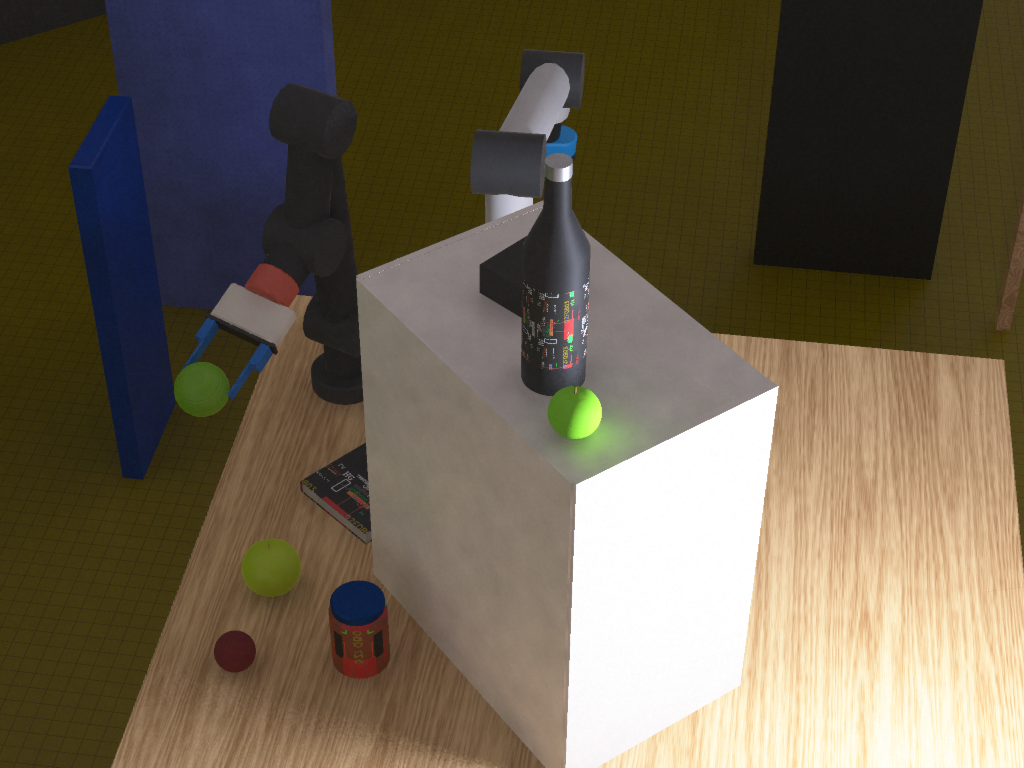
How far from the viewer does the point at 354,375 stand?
2.972 meters

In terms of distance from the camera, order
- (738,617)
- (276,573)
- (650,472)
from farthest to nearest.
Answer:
1. (276,573)
2. (738,617)
3. (650,472)

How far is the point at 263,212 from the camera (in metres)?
4.420

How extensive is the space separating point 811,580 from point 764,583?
0.068 meters

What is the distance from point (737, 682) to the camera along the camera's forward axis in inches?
99.82

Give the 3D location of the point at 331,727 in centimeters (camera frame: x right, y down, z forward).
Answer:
(-23.9, 45.4, 248.5)

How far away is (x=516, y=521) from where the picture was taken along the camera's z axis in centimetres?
222.8

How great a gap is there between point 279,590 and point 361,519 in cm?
18.5

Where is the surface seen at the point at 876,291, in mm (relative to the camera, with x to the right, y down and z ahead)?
(914, -232, 4714)

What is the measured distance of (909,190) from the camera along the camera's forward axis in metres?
4.585

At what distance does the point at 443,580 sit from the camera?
8.161 ft

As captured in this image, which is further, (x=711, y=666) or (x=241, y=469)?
(x=241, y=469)

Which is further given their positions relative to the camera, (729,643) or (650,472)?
(729,643)

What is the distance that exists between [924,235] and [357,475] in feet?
7.494

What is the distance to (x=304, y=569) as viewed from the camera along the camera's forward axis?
2704 millimetres

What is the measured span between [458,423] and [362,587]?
0.365 metres

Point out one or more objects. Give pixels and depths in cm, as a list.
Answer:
- bottle [555,288]: 208.2 cm
- ball [234,651]: 251.9 cm

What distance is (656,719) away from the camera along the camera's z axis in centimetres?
246.0
